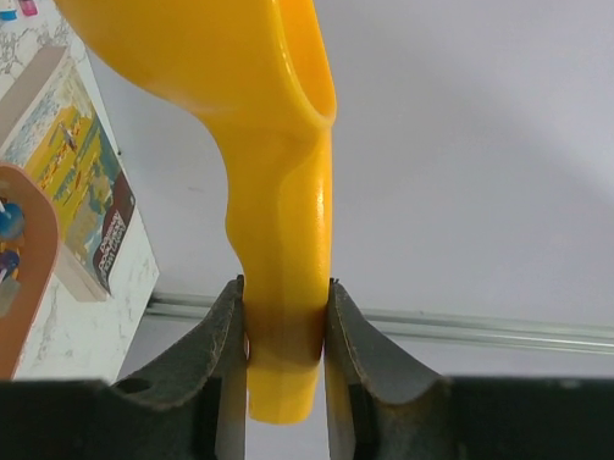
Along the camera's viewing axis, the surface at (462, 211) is 54.2 centimetres out.
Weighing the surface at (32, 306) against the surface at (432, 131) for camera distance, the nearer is the surface at (32, 306).
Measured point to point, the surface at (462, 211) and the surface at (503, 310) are 20.1 centimetres apart.
